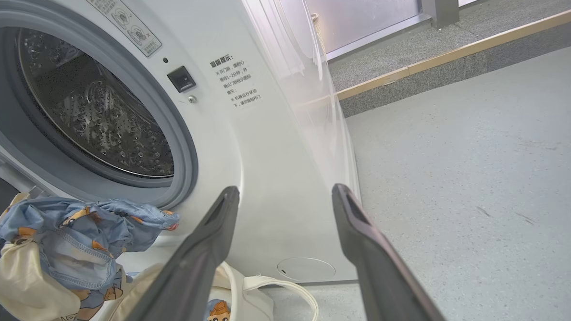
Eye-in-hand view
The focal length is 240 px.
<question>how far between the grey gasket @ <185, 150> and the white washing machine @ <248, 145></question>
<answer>97mm</answer>
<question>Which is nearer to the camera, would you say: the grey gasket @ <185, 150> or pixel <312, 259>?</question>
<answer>the grey gasket @ <185, 150></answer>
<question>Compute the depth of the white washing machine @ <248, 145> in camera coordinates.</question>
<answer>272mm</answer>
